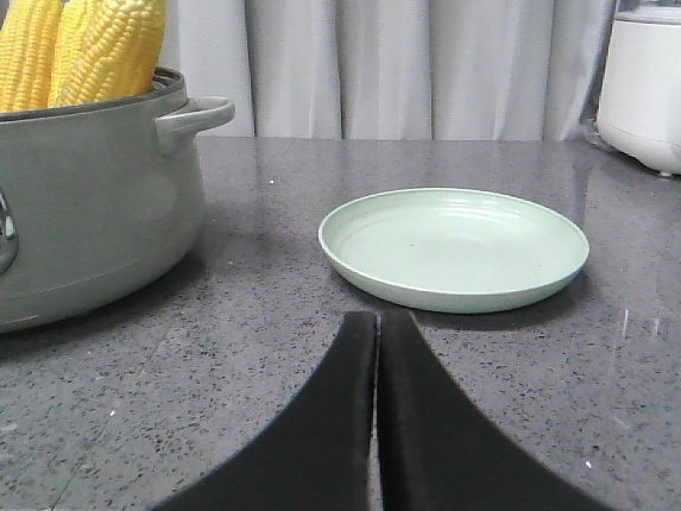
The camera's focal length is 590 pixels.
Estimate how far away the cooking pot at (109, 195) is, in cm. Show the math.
Real span ≈ 12.0 cm
Opposite edges: (83, 104), (137, 288)
Span in pixels = sqrt((137 - 83)^2 + (288 - 104)^2) = 192 px
Distance = focal length * real span / span in pixels = 590 * 12.0 / 192 = 36.9 cm
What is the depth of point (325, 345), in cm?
35.3
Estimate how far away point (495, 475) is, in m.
0.065
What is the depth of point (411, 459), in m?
0.069
